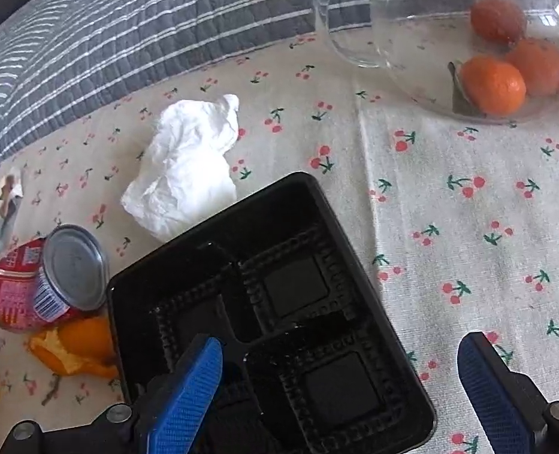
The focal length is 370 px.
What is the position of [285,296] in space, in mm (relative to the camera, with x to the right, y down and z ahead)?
(2, 30, 158)

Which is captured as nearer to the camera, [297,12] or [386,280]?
[386,280]

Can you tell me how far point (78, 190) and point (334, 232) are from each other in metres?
0.219

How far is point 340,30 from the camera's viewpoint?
9.62 inches

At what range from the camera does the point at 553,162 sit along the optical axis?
154 millimetres

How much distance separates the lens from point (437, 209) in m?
0.163

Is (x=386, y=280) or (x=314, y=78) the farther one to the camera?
(x=314, y=78)

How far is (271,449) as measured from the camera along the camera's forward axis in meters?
0.134

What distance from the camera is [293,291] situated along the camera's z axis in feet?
0.516

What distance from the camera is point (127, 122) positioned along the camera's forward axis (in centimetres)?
26.9

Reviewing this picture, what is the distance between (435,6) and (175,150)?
0.497 ft

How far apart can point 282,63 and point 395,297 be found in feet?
0.582

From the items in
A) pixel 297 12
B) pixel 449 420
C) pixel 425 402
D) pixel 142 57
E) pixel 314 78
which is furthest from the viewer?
pixel 142 57

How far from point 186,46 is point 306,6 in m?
0.102

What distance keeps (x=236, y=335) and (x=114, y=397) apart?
8.9cm

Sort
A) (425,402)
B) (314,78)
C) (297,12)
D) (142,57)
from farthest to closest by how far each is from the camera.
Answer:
(142,57), (297,12), (314,78), (425,402)

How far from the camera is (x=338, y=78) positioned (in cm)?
21.8

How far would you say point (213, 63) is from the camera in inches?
10.80

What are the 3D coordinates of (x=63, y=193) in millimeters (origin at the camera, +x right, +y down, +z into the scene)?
(-175, -28, 261)

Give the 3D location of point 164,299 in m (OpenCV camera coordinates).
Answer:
(-0.059, 0.035, 0.178)

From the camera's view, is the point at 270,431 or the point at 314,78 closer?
the point at 270,431

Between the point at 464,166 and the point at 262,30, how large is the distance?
0.613ft

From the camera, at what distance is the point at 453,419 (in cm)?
12.0
